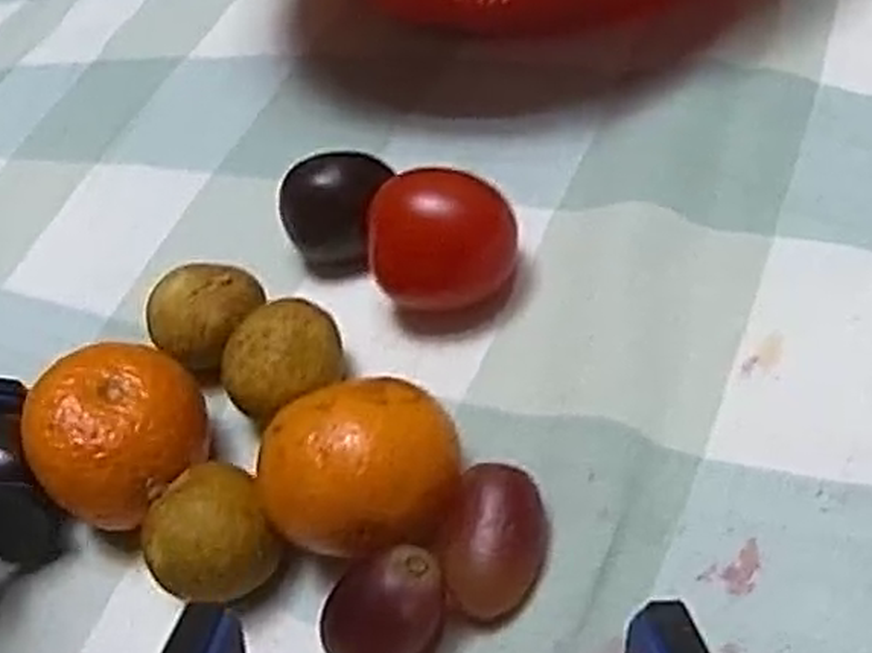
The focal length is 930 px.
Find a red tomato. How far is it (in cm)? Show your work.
Location: (440, 227)
Edge pixels: (369, 239), (516, 239)
Size in pixels = 516 − 369 = 147 px
Actual size ≈ 3.1 cm
Distance from the camera = focal length × actual size ÷ size in pixels = 930 × 3.1 ÷ 147 = 19.6 cm
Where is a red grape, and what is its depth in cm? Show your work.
Location: (381, 618)
Edge pixels: (322, 638), (443, 593)
Size in pixels = √((443 − 322)² + (638 − 593)²) = 129 px
Actual size ≈ 2.2 cm
Distance from the camera = focal length × actual size ÷ size in pixels = 930 × 2.2 ÷ 129 = 15.9 cm
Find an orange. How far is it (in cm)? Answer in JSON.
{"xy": [110, 419], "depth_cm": 17.7}
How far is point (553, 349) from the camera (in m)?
0.191
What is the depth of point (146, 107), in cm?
29.9
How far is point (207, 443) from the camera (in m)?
0.190
